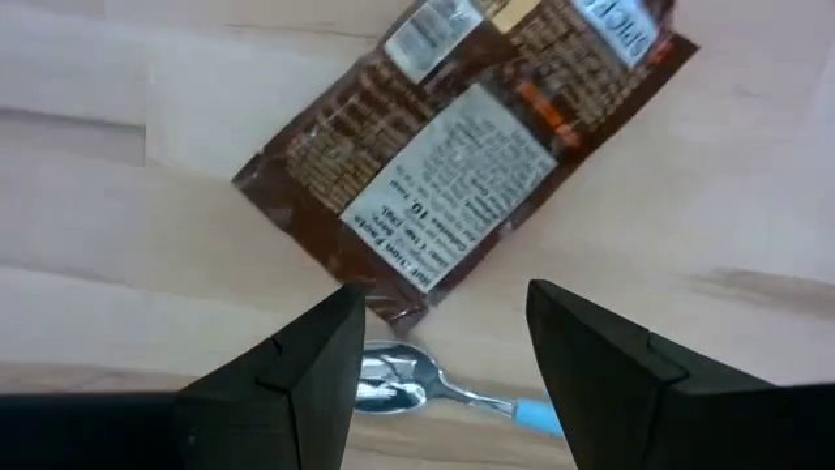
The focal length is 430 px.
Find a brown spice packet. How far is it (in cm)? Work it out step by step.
Location: (419, 162)
Edge pixels: (393, 29), (549, 194)
Apparent size = sqrt((549 - 393)**2 + (194 - 29)**2) = 227 px
Actual size ~ 7.0 cm
Depth = focal length * actual size / apparent size = 430 * 7.0 / 227 = 13.3 cm
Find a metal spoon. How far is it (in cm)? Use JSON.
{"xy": [405, 380], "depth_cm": 16.0}
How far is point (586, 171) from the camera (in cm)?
14.5
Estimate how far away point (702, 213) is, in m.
0.15
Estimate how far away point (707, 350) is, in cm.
16.0
